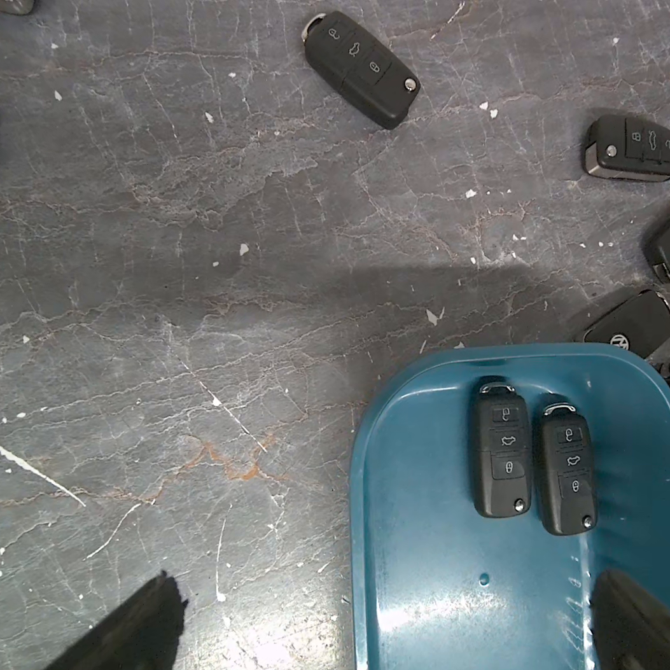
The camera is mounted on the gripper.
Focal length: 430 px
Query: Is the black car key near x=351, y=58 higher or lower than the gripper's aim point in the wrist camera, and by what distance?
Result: 121 millimeters up
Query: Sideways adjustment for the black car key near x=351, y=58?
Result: 19 millimeters to the left
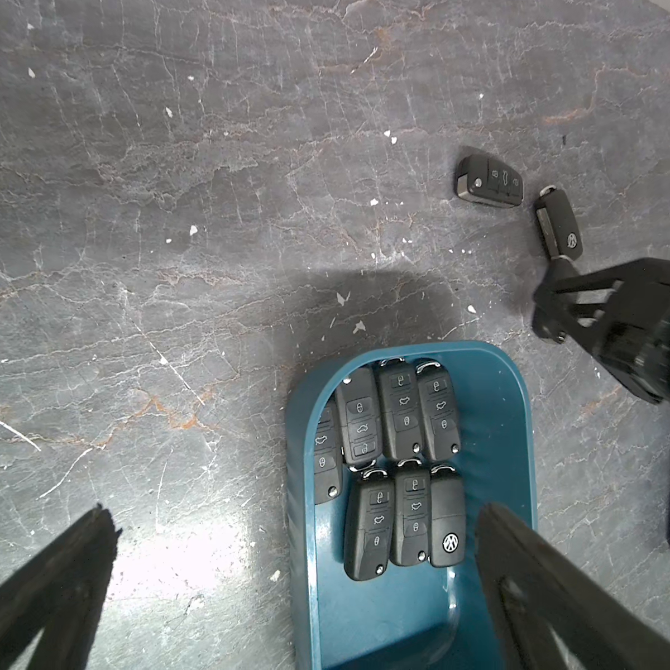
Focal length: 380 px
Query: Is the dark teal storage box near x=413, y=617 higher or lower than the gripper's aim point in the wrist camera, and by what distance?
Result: 230 millimeters down
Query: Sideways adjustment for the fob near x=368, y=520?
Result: 50 millimeters to the right
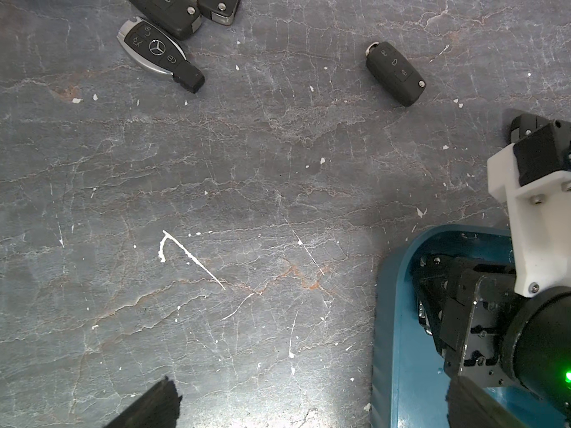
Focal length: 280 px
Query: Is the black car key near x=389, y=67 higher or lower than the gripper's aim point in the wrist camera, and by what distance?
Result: 106 millimeters up
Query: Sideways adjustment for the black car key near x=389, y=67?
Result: 77 millimeters to the right
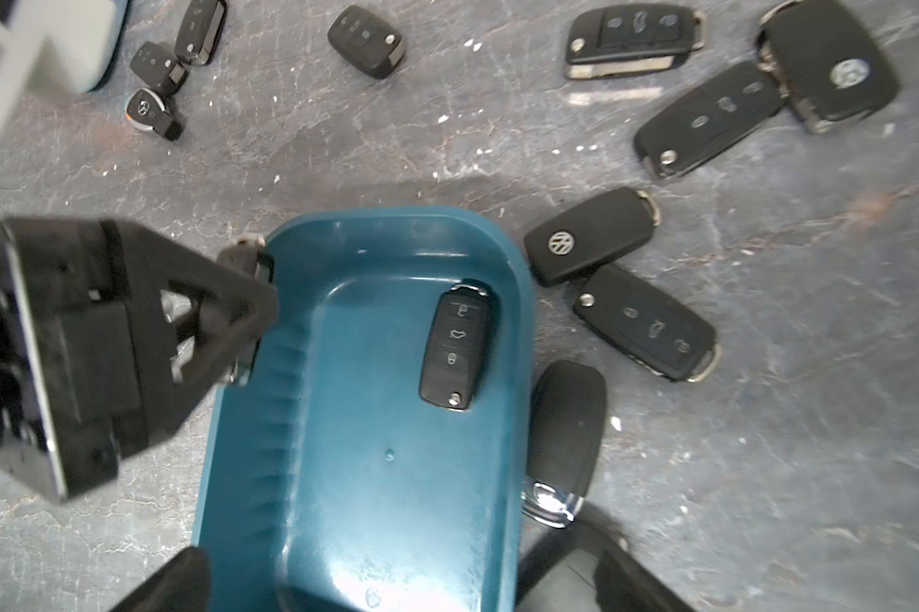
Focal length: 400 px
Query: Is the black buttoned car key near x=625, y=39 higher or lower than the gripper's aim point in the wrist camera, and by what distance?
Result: 127 millimeters up
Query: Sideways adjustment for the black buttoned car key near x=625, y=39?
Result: 118 millimeters to the right
